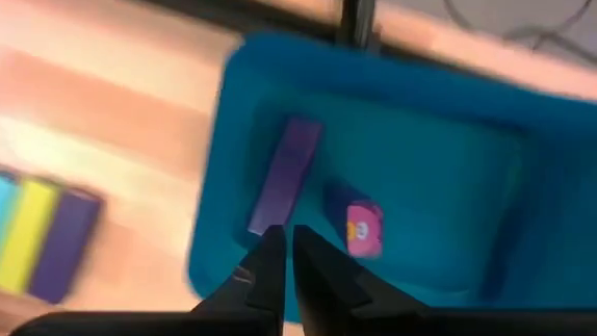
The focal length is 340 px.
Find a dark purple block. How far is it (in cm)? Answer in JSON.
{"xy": [80, 204], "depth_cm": 21.2}
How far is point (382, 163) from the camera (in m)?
0.21
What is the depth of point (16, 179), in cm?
21.8
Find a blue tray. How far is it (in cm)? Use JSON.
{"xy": [466, 150], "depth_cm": 20.9}
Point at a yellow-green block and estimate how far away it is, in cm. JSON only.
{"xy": [36, 202], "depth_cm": 21.3}
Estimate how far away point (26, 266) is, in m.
0.22
